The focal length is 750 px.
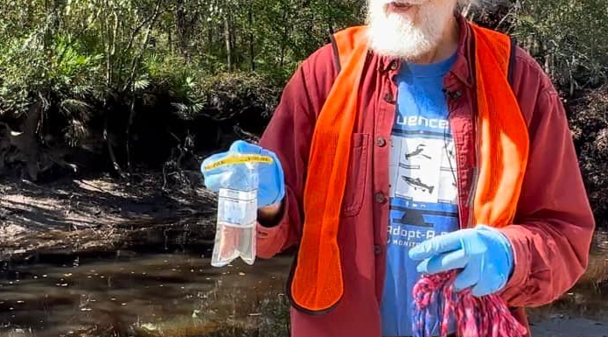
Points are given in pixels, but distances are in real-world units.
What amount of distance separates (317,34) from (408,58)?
14.9 m

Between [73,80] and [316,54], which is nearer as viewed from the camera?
[316,54]

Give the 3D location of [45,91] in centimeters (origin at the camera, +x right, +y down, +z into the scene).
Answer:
(-468, -140, 1324)

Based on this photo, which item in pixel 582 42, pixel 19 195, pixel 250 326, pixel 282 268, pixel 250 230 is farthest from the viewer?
pixel 582 42

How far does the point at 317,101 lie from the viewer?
6.07 ft

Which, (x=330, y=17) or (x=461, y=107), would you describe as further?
(x=330, y=17)

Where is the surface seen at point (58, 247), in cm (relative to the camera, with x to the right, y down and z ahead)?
(-374, 120, 1117)

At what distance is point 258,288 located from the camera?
912 centimetres

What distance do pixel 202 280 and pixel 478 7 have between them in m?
7.67

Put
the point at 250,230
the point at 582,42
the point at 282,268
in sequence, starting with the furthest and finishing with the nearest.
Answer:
the point at 582,42
the point at 282,268
the point at 250,230

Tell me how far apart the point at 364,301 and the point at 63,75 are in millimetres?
12291

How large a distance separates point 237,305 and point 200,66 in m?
9.65

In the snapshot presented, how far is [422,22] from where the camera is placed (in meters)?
1.75

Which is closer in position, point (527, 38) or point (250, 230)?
point (250, 230)

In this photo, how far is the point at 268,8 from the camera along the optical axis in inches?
625

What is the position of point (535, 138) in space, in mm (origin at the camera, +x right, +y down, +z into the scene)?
(516, -67, 1756)

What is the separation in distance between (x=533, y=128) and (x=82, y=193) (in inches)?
504

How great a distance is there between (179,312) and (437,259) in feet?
22.0

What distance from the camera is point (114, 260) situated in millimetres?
10349

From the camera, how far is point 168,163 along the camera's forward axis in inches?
595

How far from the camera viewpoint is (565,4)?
14851mm

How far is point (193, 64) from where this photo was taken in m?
16.7

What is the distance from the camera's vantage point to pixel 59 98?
13.8 m
